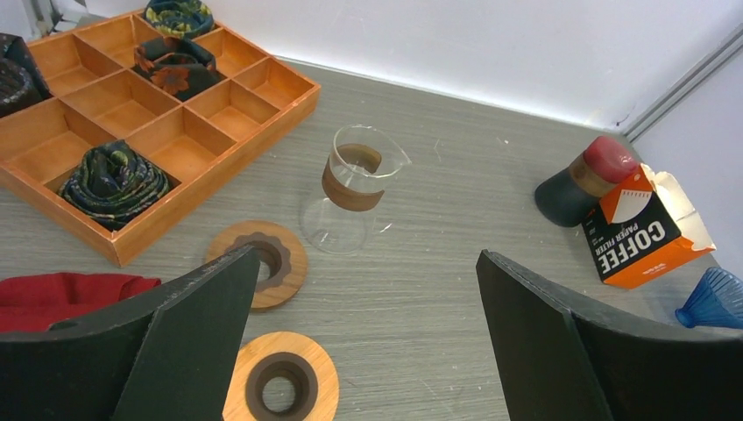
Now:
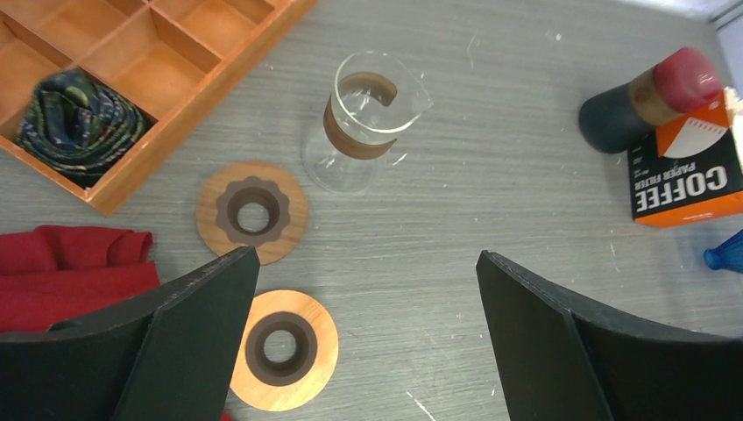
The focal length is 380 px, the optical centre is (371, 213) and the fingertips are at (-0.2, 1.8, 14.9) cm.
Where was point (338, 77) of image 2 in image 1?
[335, 145]
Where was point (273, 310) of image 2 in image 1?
[274, 351]
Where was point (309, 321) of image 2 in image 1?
[310, 362]
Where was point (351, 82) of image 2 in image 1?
[344, 152]
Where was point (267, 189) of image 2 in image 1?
[271, 242]
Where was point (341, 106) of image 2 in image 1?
[339, 160]
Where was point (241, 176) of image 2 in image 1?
[248, 232]
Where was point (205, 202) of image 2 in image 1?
[215, 251]
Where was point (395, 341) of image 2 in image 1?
[394, 392]
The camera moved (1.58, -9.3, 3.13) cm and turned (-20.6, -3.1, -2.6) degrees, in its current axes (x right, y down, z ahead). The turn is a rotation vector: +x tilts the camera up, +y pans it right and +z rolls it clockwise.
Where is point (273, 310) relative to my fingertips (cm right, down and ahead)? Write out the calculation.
Same point in image 1: (274, 351)
Lens distortion: small
With the camera's turn undone = (274, 351) rotated by (20.6, 3.1, 2.6) degrees = (298, 204)
Shift in y = 204 - 310 = -106 px
Pixels from centre = 204 - 213 = -9 px
Depth = (focal length * move down - pixels from centre * move ahead) / shift = (380 * (-9.3) - (-9) * 3.13) / (-106) = (-3534 - (-28.17)) / (-106) = -3505.83 / (-106) = 33.1 cm
Right of the camera = (x - centre x) * depth / focal length = (273 - 371) * 33.1 / 380 = -8.5 cm
Down from the camera = (y - centre y) * depth / focal length = (310 - 213) * 33.1 / 380 = 8.4 cm
Offset = (right, down, depth) - fingertips = (-8.5, 8.4, 33.1) - (-0.2, 1.8, 14.9) = (-8.3, 6.6, 18.2) cm
Between the fingers? no
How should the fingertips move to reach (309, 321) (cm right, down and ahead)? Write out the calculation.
Same point in image 1: (310, 362)
Lens distortion: small
With the camera's turn undone = (310, 362) rotated by (20.6, 3.1, 2.6) degrees = (331, 216)
Shift in y = 216 - 321 = -105 px
Pixels from centre = 216 - 213 = 3 px
Depth = (focal length * move down - pixels from centre * move ahead) / shift = (380 * (-9.3) - 3 * 3.13) / (-105) = (-3534 - 9.39) / (-105) = -3543.39 / (-105) = 33.7 cm
Right of the camera = (x - centre x) * depth / focal length = (309 - 371) * 33.7 / 380 = -5.5 cm
Down from the camera = (y - centre y) * depth / focal length = (321 - 213) * 33.7 / 380 = 9.6 cm
Offset = (right, down, depth) - fingertips = (-5.5, 9.6, 33.7) - (-0.2, 1.8, 14.9) = (-5.3, 7.8, 18.8) cm
Between the fingers? no
